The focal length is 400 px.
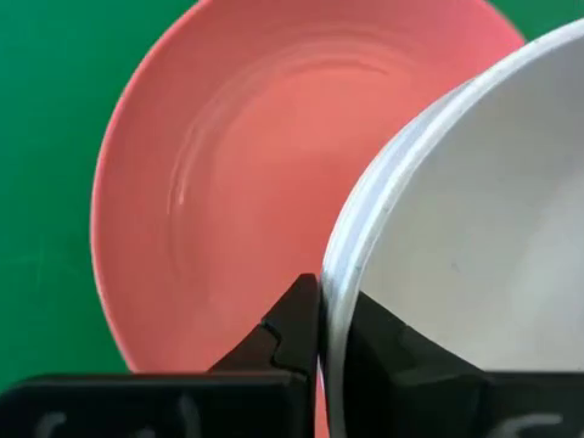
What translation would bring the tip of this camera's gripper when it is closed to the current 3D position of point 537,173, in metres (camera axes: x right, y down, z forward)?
(0.064, -0.034, 0.007)

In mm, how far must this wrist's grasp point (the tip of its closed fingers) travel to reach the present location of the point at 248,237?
109

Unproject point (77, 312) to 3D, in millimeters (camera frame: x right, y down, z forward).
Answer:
(-108, 47, 194)

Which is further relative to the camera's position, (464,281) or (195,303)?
(195,303)

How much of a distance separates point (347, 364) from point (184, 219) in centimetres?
14.1

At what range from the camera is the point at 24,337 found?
7.37 inches

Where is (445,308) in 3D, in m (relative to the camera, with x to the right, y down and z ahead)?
(0.049, 0.028, 0.125)

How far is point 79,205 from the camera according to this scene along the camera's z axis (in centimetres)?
19.3

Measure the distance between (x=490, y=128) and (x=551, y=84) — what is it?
1.7 centimetres

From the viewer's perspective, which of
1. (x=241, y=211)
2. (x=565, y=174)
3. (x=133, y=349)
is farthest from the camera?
(x=241, y=211)

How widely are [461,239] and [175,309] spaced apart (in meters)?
0.134

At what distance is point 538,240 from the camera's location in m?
0.127

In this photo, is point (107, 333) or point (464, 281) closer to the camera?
point (464, 281)

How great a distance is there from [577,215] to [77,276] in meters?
0.211

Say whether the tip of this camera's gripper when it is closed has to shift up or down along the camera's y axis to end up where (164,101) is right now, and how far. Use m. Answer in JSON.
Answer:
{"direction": "up", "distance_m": 0.074}

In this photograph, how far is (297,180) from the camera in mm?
221

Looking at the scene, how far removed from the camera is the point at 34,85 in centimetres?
18.6

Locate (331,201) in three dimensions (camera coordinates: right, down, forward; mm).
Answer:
(23, -10, 228)

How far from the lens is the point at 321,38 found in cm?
21.5

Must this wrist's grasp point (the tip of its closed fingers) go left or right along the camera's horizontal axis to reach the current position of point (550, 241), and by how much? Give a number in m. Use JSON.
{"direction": "right", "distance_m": 0.075}

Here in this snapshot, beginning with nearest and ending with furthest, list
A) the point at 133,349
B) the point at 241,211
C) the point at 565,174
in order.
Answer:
the point at 565,174, the point at 133,349, the point at 241,211

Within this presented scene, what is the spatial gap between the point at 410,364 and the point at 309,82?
0.188m

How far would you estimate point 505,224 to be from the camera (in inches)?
4.82

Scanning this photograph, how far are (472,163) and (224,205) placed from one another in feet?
0.433

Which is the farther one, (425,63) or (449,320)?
(425,63)

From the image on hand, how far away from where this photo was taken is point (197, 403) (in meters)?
0.035

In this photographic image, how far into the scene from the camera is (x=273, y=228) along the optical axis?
21.7 cm
